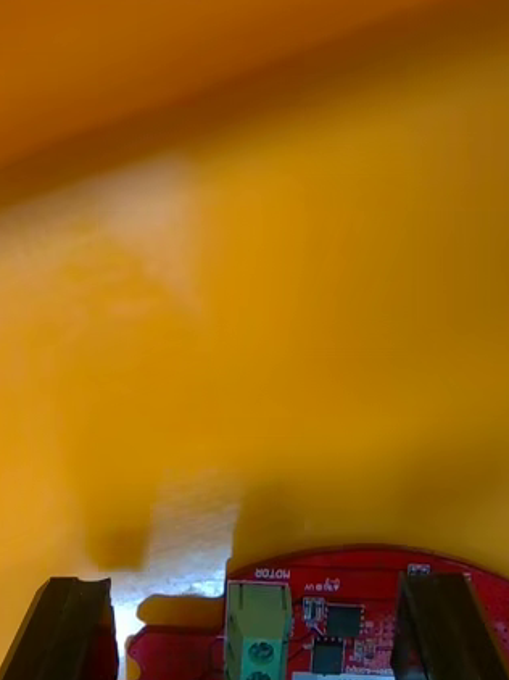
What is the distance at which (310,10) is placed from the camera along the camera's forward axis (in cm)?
8.3

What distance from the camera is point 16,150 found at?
0.294 feet

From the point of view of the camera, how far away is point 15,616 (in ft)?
0.389

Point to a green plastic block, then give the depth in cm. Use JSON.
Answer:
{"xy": [258, 655], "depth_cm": 10.0}

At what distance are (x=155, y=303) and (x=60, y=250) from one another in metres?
0.016

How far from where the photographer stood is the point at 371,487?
10.8 cm

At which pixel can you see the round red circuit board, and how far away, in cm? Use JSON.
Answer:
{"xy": [343, 579], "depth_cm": 11.2}

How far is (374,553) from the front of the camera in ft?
0.365

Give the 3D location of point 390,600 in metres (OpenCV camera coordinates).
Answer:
(0.024, 0.045, 0.112)

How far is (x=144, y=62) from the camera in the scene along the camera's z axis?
0.281 feet

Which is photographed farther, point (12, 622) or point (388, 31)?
point (12, 622)

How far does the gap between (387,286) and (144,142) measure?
42 millimetres

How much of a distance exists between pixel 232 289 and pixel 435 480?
47 millimetres

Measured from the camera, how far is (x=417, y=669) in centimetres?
8.9

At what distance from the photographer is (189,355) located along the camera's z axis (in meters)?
0.100

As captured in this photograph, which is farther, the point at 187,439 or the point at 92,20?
the point at 187,439

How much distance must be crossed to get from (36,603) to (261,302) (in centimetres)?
5.6

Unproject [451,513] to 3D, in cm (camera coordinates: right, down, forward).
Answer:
(3.4, 3.0, 11.0)
